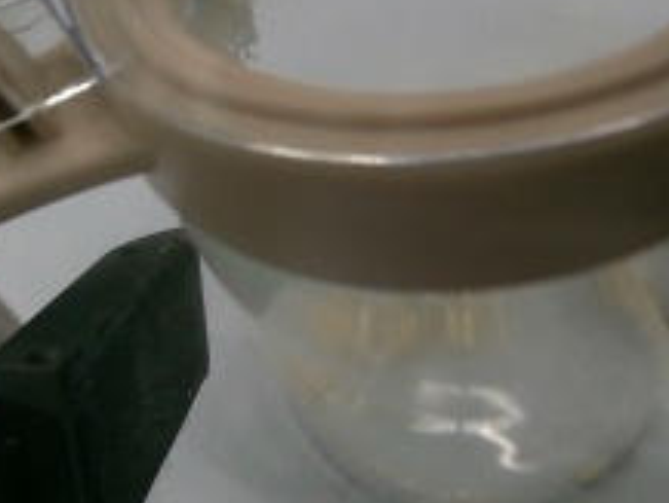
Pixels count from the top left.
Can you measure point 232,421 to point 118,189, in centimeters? 7.9
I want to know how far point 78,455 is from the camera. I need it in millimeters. 67
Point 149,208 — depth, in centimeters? 18.1
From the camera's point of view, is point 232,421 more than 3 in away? Yep.
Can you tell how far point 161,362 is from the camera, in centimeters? 8.3
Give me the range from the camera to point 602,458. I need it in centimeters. 11.9
